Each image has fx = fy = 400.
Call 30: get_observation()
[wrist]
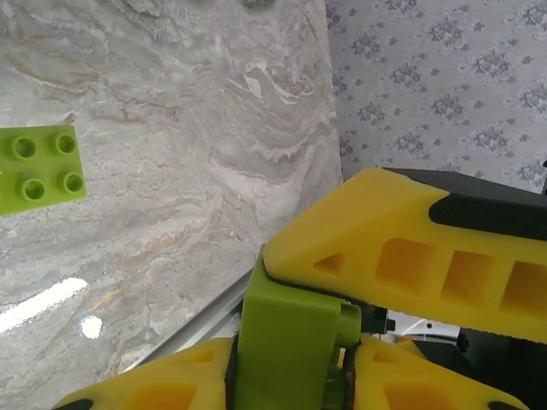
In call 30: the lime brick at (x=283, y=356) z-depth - 8.1 cm
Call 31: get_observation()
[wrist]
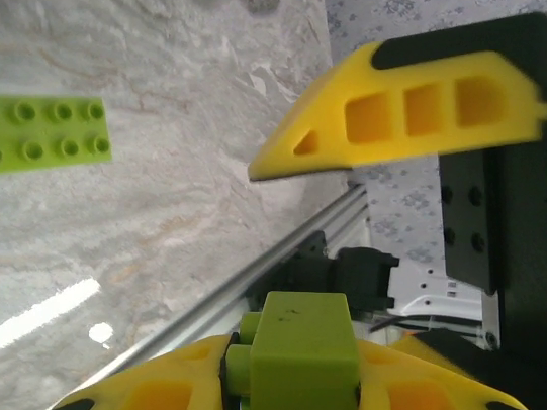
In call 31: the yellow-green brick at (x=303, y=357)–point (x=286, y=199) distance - 48.1 cm
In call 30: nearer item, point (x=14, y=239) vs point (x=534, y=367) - point (x=534, y=367)
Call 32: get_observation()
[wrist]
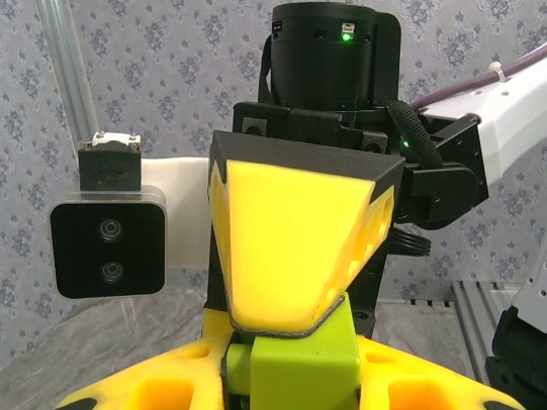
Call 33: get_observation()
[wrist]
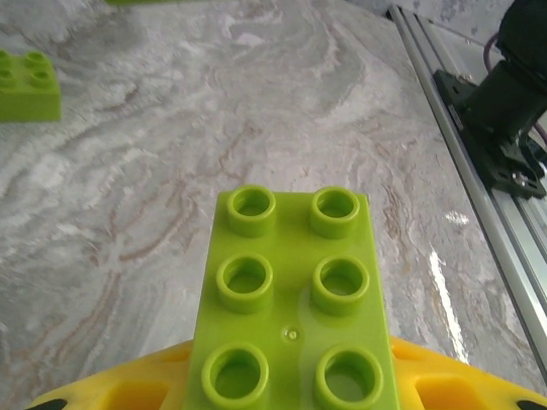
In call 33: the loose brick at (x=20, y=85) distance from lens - 20.2 cm
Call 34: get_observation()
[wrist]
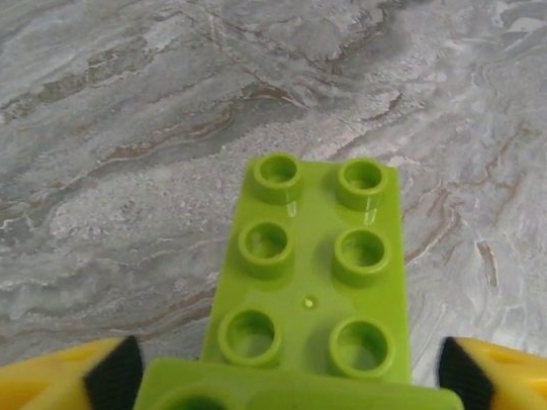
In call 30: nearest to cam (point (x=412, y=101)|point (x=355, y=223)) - point (x=355, y=223)
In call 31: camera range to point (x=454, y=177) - 13.9 cm
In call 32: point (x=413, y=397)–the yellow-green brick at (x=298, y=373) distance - 2.1 cm
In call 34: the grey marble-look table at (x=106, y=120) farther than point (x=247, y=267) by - 19.6 cm
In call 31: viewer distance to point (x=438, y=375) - 6.9 cm
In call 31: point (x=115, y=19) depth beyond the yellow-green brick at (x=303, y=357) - 25.6 cm
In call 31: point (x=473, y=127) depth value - 8.4 cm
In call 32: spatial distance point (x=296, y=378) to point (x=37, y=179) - 80.0 cm
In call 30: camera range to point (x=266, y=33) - 47.7 cm
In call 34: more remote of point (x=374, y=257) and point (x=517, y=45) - point (x=517, y=45)
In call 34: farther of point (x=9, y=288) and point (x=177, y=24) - point (x=177, y=24)
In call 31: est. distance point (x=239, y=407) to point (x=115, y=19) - 33.3 cm
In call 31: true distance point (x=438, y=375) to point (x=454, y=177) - 8.8 cm
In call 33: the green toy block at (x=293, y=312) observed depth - 6.4 cm
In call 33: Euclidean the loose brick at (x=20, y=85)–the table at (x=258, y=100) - 15.7 cm
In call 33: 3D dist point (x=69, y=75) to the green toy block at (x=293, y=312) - 24.6 cm
